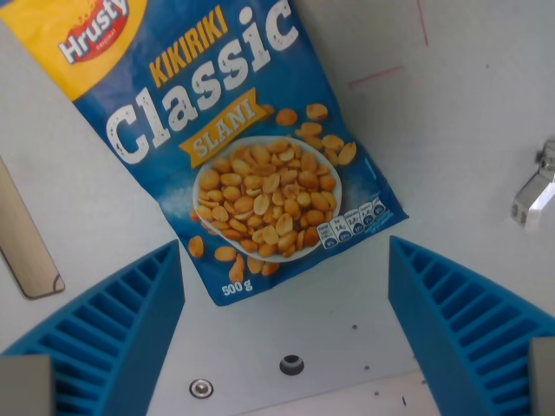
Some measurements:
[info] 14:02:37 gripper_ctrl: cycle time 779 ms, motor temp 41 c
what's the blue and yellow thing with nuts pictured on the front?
a bag of salted peanuts
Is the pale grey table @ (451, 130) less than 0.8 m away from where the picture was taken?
yes
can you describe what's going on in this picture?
a blue and yellow bag of peanuts lies on a pale, slightly marked table, with a gripper's two blue ribbed fingers reaching in from the bottom corners. there's a strip of wood-coloured material at the left edge and a shiny metallic or clear object at the right edge. a couple of small round fittings sit on the surface near the bottom.
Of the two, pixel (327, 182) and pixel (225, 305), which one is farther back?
pixel (225, 305)
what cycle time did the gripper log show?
779 ms
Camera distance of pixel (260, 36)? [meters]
0.271 m
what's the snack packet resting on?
the snack packet is lying on a pale grey table.
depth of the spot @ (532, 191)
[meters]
0.333 m
